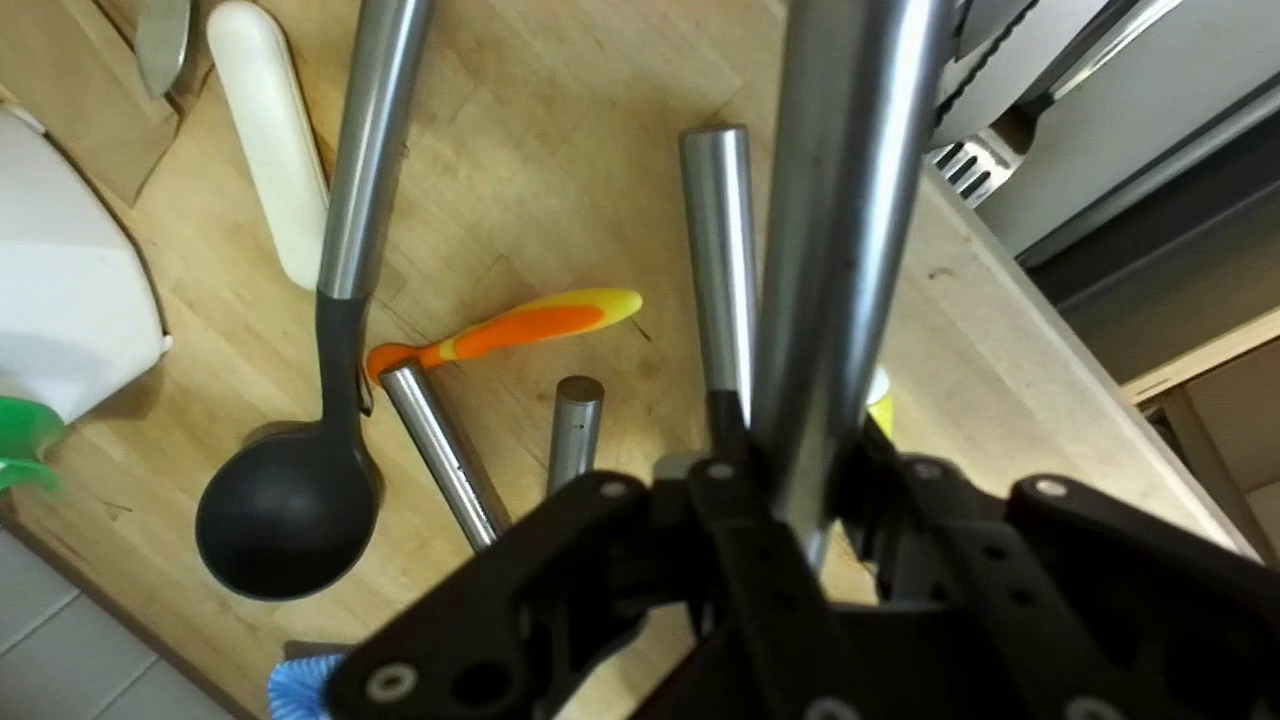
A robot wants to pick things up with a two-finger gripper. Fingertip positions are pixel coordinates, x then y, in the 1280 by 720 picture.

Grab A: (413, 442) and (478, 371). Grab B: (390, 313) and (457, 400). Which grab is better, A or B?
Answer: A

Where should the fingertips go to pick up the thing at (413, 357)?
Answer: [[432, 295], [496, 388]]

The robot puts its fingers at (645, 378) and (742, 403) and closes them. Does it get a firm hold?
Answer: No

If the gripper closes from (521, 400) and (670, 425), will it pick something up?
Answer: Yes

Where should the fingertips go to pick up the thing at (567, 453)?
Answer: [[549, 396], [636, 425]]

